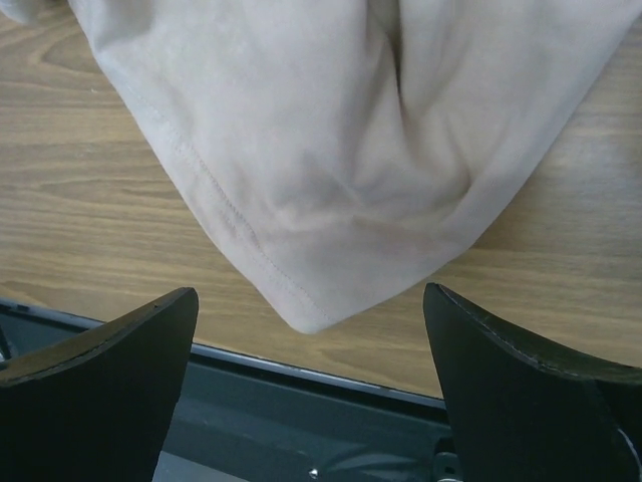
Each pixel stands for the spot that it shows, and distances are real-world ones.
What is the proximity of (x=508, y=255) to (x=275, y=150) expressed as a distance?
4.42 inches

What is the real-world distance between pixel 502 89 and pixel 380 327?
0.411ft

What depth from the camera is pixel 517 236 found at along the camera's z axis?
16.2 centimetres

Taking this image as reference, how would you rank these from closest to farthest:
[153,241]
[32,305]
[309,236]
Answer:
[309,236] → [153,241] → [32,305]

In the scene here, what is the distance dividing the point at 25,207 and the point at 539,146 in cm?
31.5

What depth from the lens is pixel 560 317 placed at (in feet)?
0.56

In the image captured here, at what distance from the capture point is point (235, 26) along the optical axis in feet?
0.54

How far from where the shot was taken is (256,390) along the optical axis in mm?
273

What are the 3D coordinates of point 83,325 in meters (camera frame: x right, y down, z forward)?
(-0.195, 0.067, 0.319)

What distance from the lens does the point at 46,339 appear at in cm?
35.3

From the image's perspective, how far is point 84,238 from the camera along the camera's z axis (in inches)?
10.47

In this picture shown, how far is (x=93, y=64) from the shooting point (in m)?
0.20

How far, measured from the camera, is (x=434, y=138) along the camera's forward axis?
0.16 metres

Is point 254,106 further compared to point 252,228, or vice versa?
point 252,228

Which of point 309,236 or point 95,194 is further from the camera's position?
point 95,194

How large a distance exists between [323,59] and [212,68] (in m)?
0.05

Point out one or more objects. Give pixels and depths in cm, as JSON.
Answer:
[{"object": "metal rail", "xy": [331, 402], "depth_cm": 24.9}]

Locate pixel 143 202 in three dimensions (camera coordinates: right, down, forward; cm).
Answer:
(-10.4, -2.4, 23.0)
